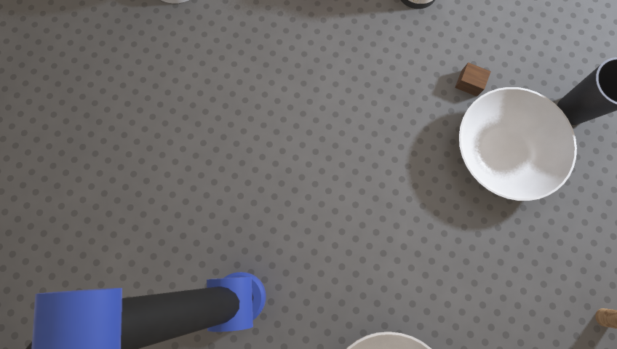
**How far apart are the block at 473,79 and the cup at 591,95 in real space, point to point? Roughly is fine.**
158 mm

**please estimate depth for the cup at 591,95
Roughly is fine.**
608 mm

**Q: distance between the bowl at 517,143 and point 584,162? Roughly is fine.**
107 mm

**What is the distance between the camera and the bowl at 517,143? Roughly is fine.**
685 mm

